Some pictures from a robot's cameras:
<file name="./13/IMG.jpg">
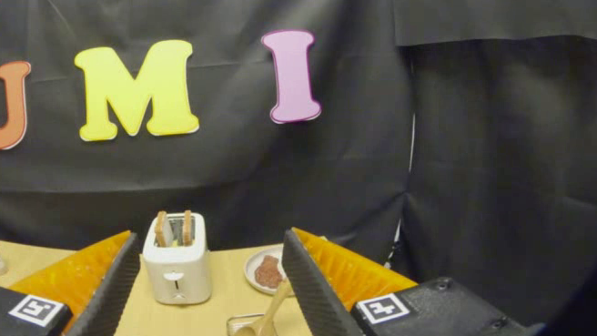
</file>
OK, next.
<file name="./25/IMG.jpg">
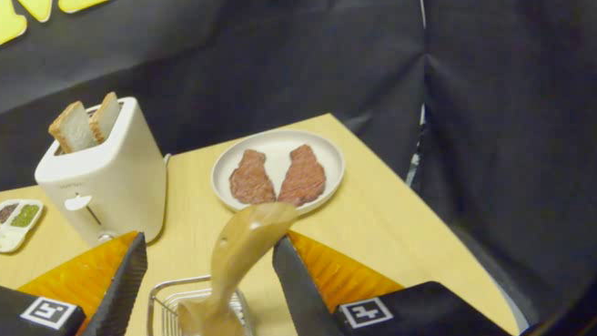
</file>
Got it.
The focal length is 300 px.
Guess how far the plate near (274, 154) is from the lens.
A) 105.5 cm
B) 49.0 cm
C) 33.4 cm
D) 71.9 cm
B
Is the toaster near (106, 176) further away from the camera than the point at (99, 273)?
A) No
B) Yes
B
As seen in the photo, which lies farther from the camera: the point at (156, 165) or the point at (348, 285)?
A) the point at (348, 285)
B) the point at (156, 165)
B
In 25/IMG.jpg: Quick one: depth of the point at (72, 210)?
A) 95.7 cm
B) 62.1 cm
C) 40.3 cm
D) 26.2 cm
D
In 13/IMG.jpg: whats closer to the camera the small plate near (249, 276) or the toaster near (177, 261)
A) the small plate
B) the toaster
B
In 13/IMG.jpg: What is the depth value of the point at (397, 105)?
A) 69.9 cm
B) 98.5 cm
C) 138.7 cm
B
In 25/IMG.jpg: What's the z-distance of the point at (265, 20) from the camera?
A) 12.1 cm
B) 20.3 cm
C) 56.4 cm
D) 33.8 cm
C
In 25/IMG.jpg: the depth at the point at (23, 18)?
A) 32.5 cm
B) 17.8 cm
A
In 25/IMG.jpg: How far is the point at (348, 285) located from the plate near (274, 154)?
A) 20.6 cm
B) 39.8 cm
B
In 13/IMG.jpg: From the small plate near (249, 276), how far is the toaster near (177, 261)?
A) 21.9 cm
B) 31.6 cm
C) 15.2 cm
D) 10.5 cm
A
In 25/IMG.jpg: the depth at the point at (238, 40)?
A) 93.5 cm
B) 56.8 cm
B
